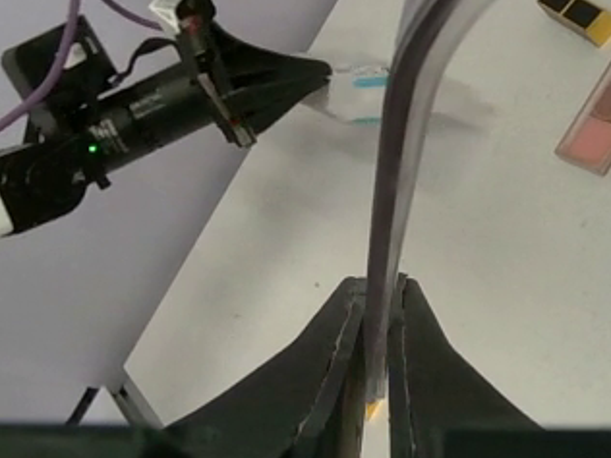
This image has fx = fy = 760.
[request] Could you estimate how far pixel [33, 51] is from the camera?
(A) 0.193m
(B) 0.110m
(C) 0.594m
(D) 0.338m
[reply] (C)
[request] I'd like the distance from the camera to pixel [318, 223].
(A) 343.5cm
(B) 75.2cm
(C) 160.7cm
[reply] (B)
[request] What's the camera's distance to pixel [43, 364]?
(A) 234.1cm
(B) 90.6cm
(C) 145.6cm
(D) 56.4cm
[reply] (B)
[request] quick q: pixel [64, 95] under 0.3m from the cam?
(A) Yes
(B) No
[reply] (B)
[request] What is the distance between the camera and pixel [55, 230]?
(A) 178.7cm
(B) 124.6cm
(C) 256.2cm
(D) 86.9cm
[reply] (D)
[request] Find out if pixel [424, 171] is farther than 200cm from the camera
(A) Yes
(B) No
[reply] (B)
